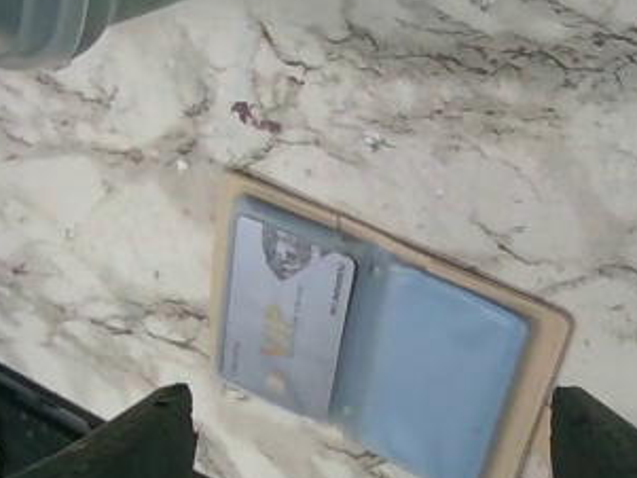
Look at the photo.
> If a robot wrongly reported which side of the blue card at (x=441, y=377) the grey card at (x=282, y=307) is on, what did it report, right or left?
Right
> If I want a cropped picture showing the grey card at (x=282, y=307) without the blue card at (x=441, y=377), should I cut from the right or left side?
Right
